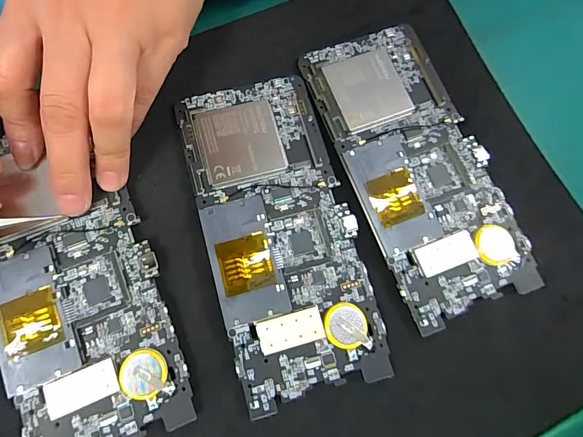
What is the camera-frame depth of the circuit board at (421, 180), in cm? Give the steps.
Edge pixels: (359, 38), (478, 301)
Actual size parallel to the image plane ≈ 15.2 cm
Size in pixels = √((478 − 359)² + (301 − 38)²) = 289 px
Focal length ≈ 390 px
Distance = focal length × actual size ÷ size in pixels = 390 × 15.2 ÷ 289 = 20.5 cm
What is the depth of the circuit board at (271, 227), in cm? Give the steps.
Edge pixels: (230, 89), (304, 394)
Actual size parallel to the image plane ≈ 15.6 cm
Size in pixels = √((304 − 230)² + (394 − 89)²) = 314 px
Distance = focal length × actual size ÷ size in pixels = 390 × 15.6 ÷ 314 = 19.4 cm
